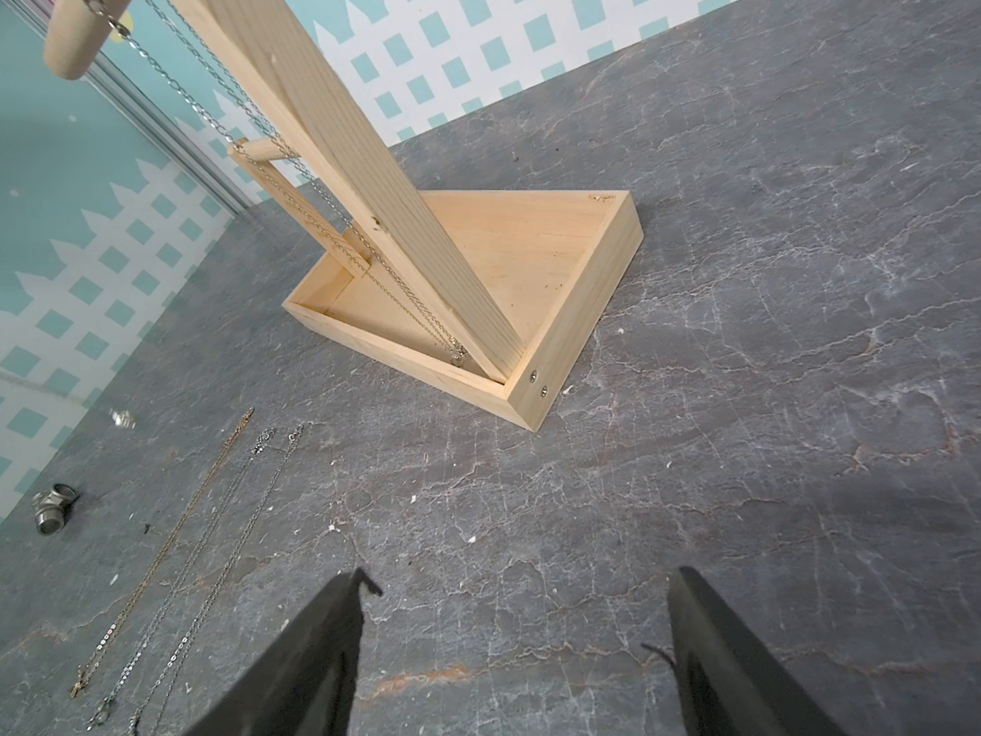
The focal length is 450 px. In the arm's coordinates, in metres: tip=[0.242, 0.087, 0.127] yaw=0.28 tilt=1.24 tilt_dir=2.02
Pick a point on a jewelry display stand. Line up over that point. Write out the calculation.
Jewelry display stand: at (462, 285)
Where the gripper would land: (655, 697)
Error right in the picture ≈ -0.042 m
Error up in the picture ≈ 0.148 m
Picture right, in the arm's axes = (cos(yaw), sin(yaw)) = (cos(0.28), sin(0.28)) = (0.961, 0.276)
Picture up, in the arm's axes = (-sin(yaw), cos(yaw)) = (-0.276, 0.961)
Move = error right × picture right + error up × picture up = -0.042 × (0.961, 0.276) + 0.148 × (-0.276, 0.961) = (-0.081, 0.131) m
New position = tip + move = (0.242, 0.087) + (-0.081, 0.131) = (0.161, 0.218) m
Length of the move = √((-0.081)² + 0.131²) = 0.154 m
Already lined up (within 0.02 m)? 0.154 ≥ 0.02, so no
